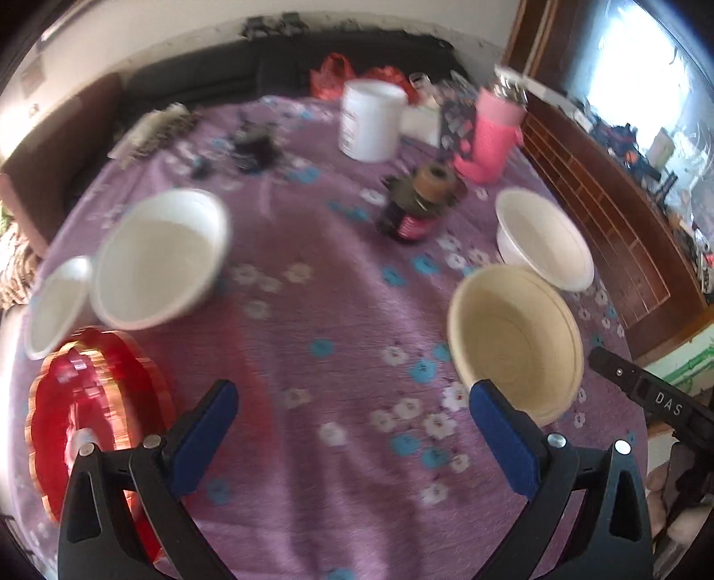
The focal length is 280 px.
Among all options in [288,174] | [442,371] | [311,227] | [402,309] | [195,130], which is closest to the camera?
[442,371]

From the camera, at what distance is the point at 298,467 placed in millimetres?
169

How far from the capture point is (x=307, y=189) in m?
0.305

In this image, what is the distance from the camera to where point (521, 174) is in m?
0.389

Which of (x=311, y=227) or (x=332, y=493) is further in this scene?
(x=311, y=227)

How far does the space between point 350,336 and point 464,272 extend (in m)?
0.138

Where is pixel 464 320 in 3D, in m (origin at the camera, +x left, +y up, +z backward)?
(-0.091, -0.016, -0.215)

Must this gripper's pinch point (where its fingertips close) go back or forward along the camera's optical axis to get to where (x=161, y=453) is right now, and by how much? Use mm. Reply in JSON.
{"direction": "back", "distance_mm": 74}

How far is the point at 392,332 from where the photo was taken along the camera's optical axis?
0.230 metres

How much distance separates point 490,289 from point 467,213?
136 mm

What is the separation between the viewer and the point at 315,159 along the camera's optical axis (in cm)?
34.4

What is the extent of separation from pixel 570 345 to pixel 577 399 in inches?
3.06

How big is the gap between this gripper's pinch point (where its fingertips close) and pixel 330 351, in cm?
8.9

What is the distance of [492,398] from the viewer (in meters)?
0.088

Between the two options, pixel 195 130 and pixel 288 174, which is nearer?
pixel 288 174

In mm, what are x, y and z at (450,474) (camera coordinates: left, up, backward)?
(-75, -135, -174)

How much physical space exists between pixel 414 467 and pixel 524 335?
6.51 inches

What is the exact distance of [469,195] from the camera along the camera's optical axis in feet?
1.119

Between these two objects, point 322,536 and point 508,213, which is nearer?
point 322,536

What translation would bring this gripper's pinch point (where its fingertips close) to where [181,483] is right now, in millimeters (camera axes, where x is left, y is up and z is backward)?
(50, -18, 76)

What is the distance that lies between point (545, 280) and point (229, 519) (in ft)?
1.125

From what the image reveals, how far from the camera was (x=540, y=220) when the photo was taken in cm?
29.5

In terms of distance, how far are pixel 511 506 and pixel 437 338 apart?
0.172 meters

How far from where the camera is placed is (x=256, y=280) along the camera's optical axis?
23.6 centimetres

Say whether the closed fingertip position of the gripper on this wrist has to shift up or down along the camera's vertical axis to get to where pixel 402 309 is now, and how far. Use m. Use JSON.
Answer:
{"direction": "up", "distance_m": 0.027}

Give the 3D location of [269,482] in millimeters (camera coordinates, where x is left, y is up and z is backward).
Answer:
(61, -131, -160)

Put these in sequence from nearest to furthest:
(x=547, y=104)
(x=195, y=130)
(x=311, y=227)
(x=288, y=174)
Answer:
1. (x=311, y=227)
2. (x=288, y=174)
3. (x=195, y=130)
4. (x=547, y=104)
